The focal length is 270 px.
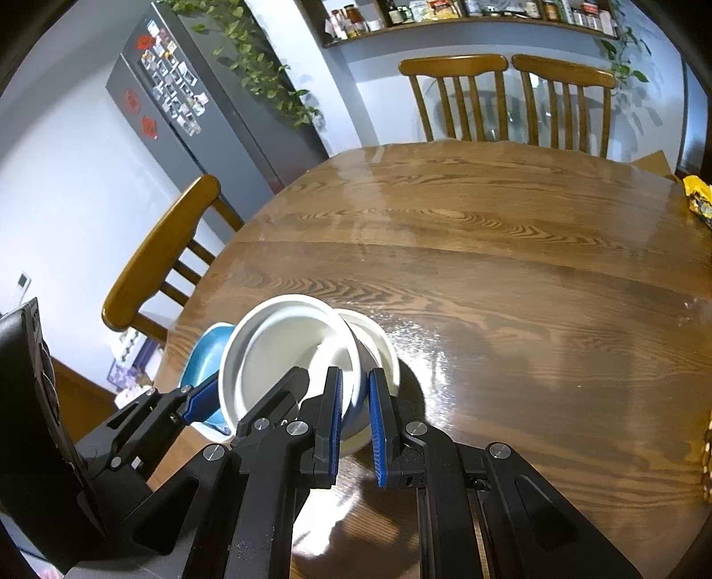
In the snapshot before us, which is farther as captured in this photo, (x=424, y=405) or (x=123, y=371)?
(x=123, y=371)

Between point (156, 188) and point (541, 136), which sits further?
point (156, 188)

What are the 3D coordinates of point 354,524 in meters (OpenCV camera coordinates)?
(0.001, 0.199, 0.192)

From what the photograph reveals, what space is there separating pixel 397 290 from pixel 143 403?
0.920ft

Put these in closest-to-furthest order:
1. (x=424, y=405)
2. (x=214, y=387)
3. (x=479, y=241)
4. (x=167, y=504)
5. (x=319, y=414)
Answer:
(x=167, y=504)
(x=319, y=414)
(x=214, y=387)
(x=424, y=405)
(x=479, y=241)

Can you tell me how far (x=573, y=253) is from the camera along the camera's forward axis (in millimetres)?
258

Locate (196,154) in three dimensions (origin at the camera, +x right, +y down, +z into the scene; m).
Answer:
(-0.818, -0.786, 1.108)

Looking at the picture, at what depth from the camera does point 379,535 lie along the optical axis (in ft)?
0.587

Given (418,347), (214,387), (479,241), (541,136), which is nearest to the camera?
(214,387)

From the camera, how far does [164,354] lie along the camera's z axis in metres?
0.431

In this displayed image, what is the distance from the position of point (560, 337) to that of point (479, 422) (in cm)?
12.0

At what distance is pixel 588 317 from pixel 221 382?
1.094 ft

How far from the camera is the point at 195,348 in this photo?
34.9 cm

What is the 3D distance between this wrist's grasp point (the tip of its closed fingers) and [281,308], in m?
0.057

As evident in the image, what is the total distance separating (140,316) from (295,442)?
1.880ft

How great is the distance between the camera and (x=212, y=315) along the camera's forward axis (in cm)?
43.3

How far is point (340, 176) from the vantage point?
0.546 metres

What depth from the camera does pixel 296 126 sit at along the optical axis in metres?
1.159

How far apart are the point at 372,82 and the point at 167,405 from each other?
4.984 feet

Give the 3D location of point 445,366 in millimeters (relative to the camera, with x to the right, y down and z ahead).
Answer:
(89, 60, 253)

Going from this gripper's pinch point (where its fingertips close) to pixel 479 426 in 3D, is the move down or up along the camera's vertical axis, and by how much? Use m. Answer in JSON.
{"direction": "down", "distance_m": 0.071}

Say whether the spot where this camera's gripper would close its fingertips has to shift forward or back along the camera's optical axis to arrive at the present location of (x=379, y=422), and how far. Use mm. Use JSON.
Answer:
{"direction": "back", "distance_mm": 43}

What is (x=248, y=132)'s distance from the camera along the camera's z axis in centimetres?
98.3

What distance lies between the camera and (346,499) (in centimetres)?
20.9

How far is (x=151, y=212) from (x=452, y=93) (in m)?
1.831

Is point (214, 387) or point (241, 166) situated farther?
point (241, 166)

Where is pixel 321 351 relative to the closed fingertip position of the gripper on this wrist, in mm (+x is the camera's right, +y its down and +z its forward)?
(-22, -7, 45)
